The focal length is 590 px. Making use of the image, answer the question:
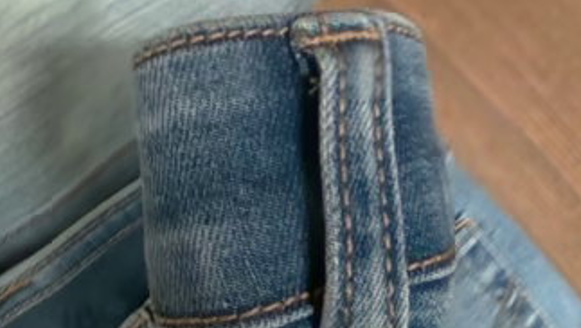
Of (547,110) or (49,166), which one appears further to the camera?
(547,110)

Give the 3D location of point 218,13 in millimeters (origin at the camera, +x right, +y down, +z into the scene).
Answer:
(-22, -46, 184)

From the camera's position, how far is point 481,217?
237mm

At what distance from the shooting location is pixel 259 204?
82 millimetres

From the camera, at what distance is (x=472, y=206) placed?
0.236m

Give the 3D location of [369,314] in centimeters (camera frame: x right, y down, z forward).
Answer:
(1.1, 2.1, 7.9)

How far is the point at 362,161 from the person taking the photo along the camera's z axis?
0.084 meters

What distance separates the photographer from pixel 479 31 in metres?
0.249

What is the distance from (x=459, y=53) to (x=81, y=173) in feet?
0.522

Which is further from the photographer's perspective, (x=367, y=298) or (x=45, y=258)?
(x=45, y=258)

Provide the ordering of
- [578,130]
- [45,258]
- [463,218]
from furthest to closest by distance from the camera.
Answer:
[578,130] > [463,218] > [45,258]

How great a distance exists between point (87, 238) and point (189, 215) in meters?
0.090

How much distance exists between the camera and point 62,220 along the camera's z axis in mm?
168

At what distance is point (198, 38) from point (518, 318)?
0.197m

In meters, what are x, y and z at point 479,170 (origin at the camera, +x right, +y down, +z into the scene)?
(0.078, 0.003, 0.243)

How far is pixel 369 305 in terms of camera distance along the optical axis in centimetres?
8.0

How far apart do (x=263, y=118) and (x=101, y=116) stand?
0.332 ft

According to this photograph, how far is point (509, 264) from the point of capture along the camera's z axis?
0.237 meters

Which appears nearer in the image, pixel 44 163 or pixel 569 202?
pixel 44 163

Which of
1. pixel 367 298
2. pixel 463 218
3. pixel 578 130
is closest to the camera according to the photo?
pixel 367 298

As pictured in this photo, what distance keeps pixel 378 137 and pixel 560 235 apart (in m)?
0.196

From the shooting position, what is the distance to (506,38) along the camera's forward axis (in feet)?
0.825
